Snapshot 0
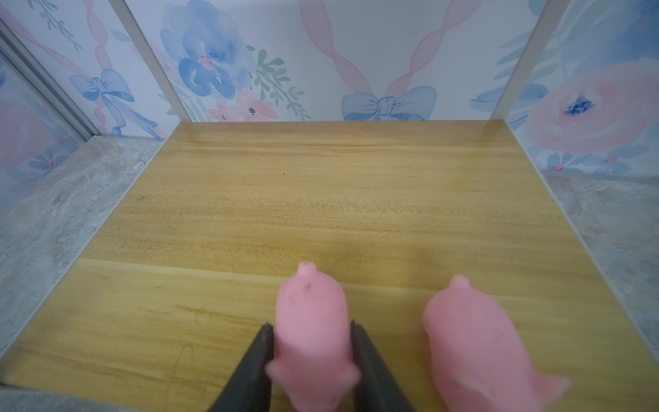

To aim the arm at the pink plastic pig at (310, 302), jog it 1mm to the right and 21mm up.
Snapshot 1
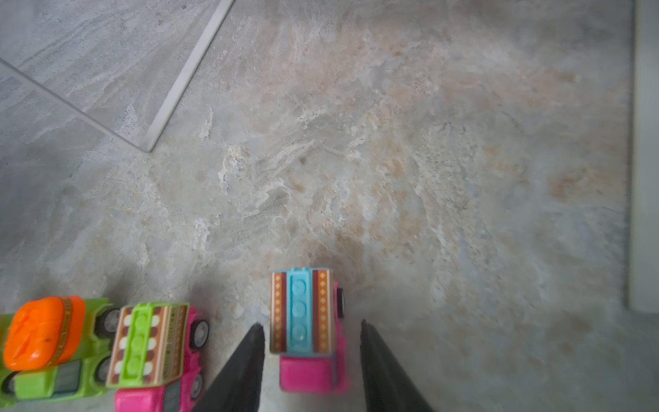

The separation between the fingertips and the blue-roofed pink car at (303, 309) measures 15mm.
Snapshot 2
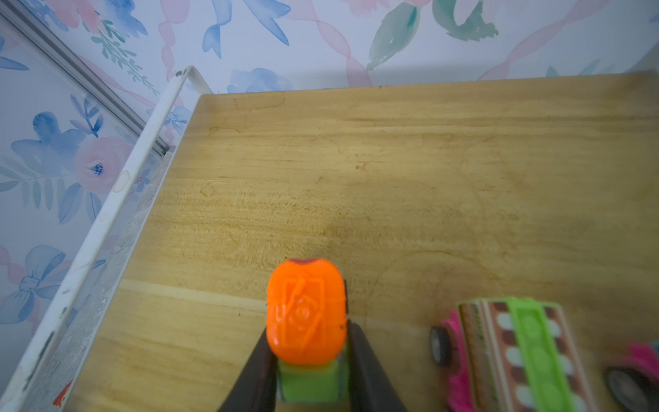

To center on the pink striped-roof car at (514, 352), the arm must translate right.
